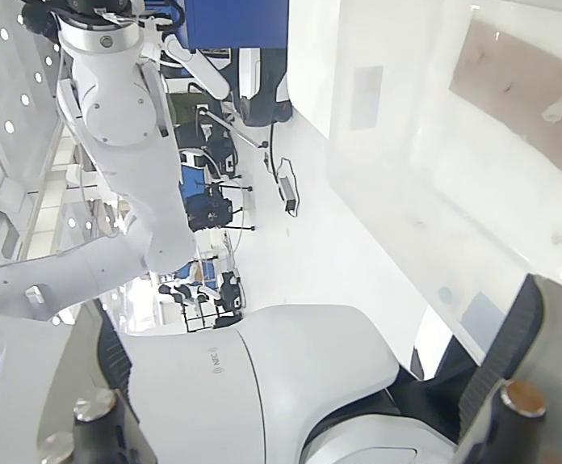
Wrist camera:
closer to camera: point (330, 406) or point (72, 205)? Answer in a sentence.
Point (330, 406) is closer to the camera.
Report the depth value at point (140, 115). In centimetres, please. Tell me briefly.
Estimated at 45.3 centimetres.
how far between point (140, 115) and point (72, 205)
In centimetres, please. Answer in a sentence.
They're about 614.9 centimetres apart.
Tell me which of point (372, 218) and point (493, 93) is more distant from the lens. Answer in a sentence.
My answer is point (372, 218).
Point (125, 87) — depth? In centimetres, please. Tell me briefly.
42.4 centimetres from the camera.
